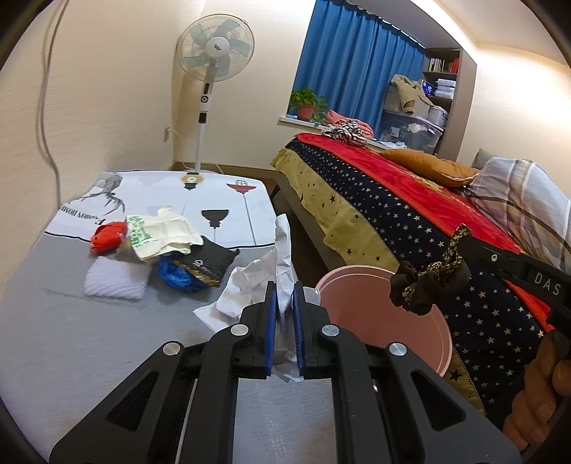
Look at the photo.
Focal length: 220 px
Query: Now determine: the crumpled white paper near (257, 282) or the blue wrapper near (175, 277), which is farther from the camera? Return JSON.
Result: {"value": "blue wrapper"}
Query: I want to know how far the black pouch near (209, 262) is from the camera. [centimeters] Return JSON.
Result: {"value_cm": 25.5}
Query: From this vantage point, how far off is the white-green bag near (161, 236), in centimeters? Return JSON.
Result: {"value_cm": 26.0}
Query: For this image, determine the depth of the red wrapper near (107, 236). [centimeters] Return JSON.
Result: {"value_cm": 24.9}
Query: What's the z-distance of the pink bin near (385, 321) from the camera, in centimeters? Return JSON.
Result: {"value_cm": 38.7}
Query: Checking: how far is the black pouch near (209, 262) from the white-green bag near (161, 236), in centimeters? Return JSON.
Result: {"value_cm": 8.0}
